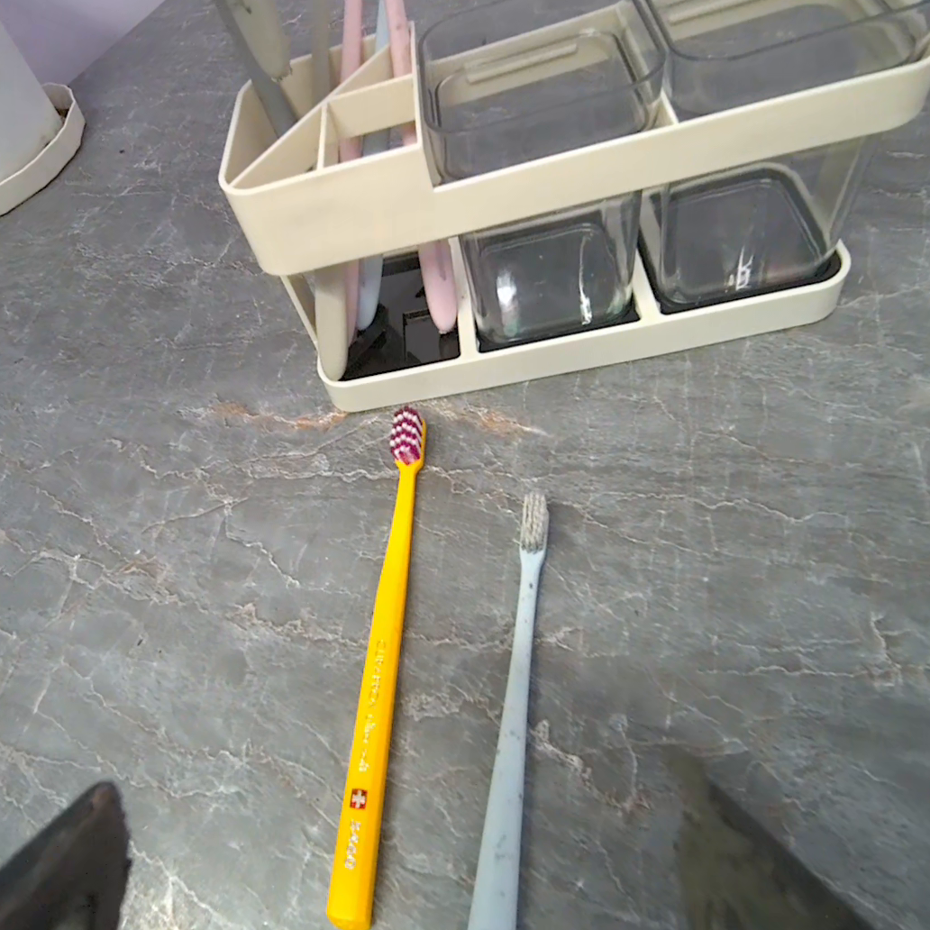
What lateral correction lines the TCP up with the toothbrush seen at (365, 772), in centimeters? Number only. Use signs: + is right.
-1.2
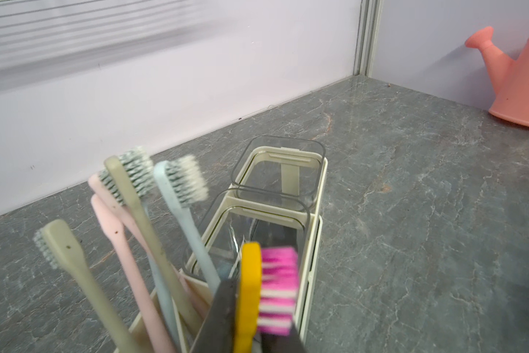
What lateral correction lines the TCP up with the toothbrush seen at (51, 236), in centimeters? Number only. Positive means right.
-8.2
